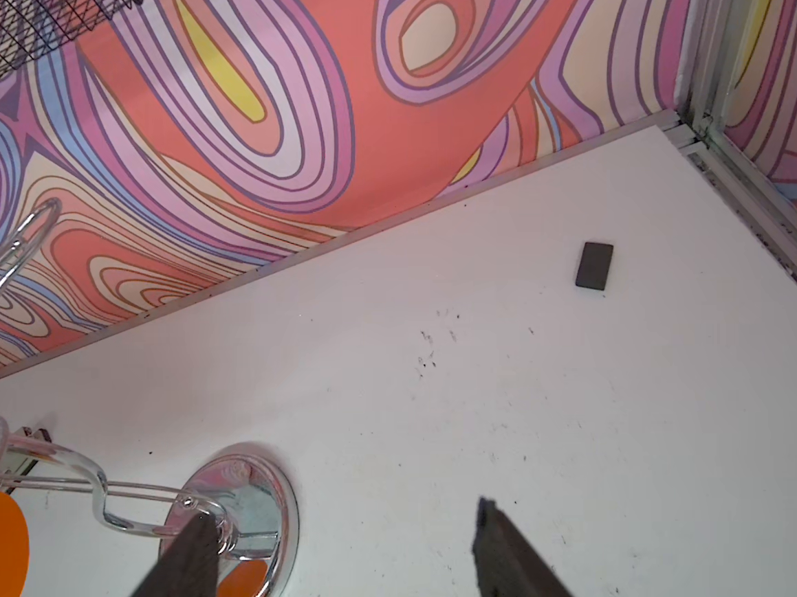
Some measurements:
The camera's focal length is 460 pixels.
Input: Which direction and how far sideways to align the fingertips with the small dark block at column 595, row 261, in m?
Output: 0.254 m to the right
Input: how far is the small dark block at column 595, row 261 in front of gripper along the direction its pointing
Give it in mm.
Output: 338 mm
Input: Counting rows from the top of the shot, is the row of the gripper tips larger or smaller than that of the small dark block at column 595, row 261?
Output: larger
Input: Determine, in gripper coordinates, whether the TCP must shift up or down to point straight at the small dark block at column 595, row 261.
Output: down
